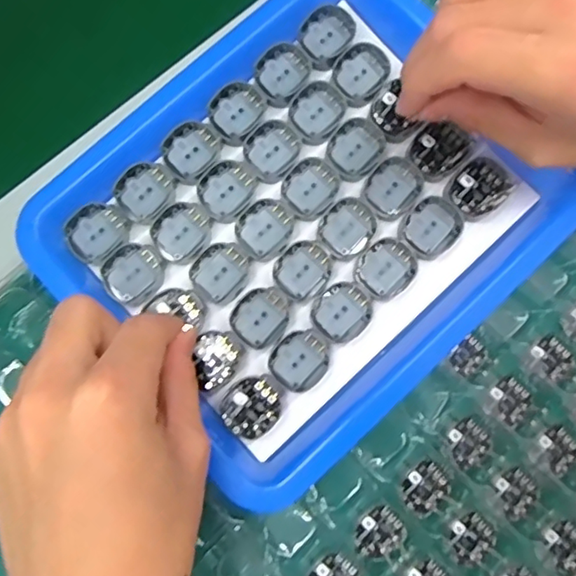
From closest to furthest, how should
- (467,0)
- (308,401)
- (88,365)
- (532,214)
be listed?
(88,365) → (467,0) → (308,401) → (532,214)

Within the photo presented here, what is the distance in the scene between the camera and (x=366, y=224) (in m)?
0.255

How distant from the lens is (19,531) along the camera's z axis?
0.165 metres

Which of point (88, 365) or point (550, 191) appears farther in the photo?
point (550, 191)

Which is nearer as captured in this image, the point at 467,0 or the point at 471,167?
the point at 467,0

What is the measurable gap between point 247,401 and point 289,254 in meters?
0.070

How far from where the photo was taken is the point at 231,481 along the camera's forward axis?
22.3cm

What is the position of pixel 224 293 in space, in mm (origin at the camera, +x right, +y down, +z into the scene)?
(-29, 3, 246)

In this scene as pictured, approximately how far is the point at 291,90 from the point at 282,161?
0.036m

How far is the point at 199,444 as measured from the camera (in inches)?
7.58

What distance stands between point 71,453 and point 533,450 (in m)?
0.221

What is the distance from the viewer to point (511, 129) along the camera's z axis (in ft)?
0.712

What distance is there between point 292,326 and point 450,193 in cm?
9.7

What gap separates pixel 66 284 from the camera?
232 millimetres

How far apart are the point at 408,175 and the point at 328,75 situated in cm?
6.4

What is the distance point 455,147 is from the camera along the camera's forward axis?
0.260 metres

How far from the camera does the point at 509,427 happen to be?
0.277 m

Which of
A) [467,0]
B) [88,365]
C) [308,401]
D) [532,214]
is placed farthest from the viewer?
[532,214]

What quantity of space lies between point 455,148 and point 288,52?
0.307ft

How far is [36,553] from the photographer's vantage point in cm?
16.0

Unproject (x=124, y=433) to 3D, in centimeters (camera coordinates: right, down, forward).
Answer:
(-4.9, 4.3, 15.9)

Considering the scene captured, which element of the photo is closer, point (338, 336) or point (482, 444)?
point (338, 336)

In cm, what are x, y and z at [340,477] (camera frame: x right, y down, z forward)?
(2.6, 9.5, 27.3)
